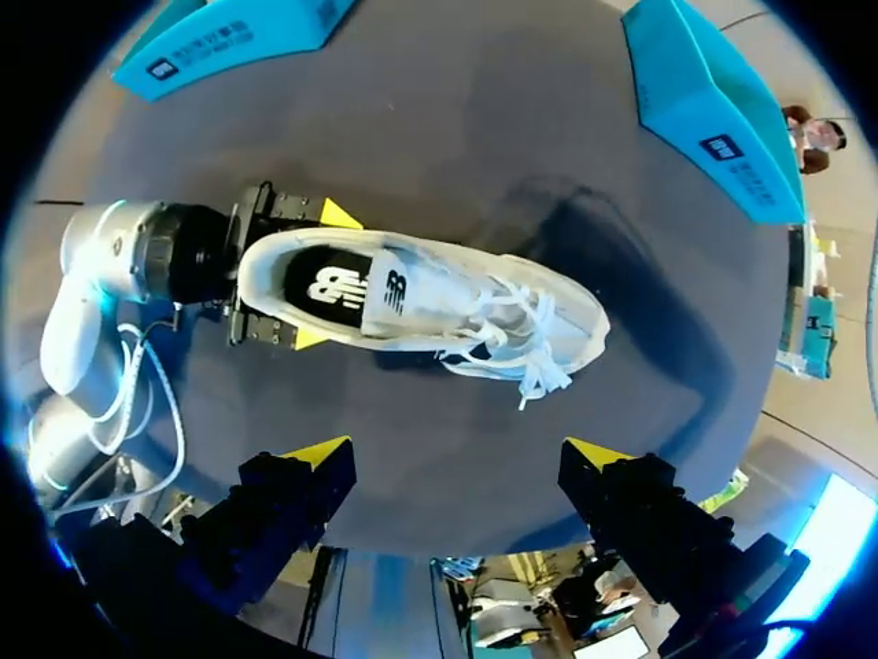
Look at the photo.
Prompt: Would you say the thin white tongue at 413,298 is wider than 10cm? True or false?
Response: False

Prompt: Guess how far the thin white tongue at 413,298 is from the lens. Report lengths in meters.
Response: 0.162m

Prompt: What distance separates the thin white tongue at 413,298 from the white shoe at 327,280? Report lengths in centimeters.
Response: 9.1cm

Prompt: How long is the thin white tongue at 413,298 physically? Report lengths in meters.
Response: 0.063m

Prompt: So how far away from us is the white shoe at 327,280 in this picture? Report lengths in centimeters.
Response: 20.6cm

